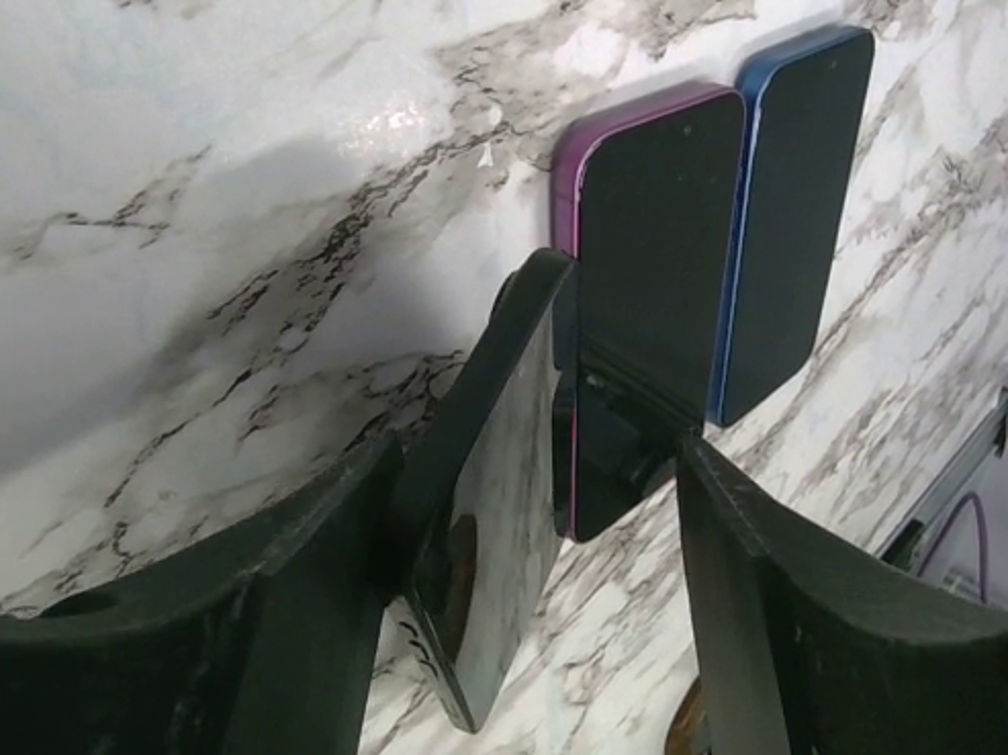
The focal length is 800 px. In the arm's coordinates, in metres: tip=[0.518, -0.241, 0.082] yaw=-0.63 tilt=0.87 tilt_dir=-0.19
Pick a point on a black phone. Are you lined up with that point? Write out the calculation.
Black phone: pixel (483, 475)
Where the gripper would land, going straight down: (366, 350)
Offset right in the image ≈ -0.013 m (measured in the arm's xy plane; from this camera angle, the point appears right of the landing spot)
Offset up in the image ≈ 0.001 m
Image right, in the arm's axes = (cos(yaw), sin(yaw)) = (cos(-0.63), sin(-0.63)) = (0.808, -0.589)
Image up, in the arm's axes = (-sin(yaw), cos(yaw)) = (0.589, 0.808)
Move = offset right × image right + offset up × image up = -0.013 × (0.808, -0.589) + 0.001 × (0.589, 0.808) = (-0.010, 0.008) m
Target = tip + move = (0.518, -0.241) + (-0.010, 0.008) = (0.508, -0.233) m
Length of the move = √((-0.010)² + 0.008²) = 0.013 m
Lined up (within 0.02 m)? 0.013 < 0.02, so yes
